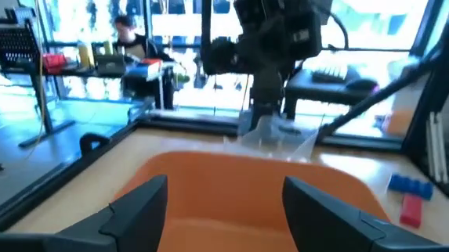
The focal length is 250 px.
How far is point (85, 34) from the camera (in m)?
3.62
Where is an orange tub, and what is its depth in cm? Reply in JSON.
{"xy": [226, 243], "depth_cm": 36.8}
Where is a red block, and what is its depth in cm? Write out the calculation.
Pixel: (413, 202)
Edges: (402, 209), (420, 212)
Apparent span = sqrt((420 - 402)**2 + (212 - 209)**2) = 18 px
True span ~ 2.9 cm
Distance = focal length * true span / apparent span = 250 * 2.9 / 18 = 40.3 cm
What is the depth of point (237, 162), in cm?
36.1
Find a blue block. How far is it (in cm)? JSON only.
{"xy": [403, 184], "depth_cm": 48.2}
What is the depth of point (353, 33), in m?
3.04
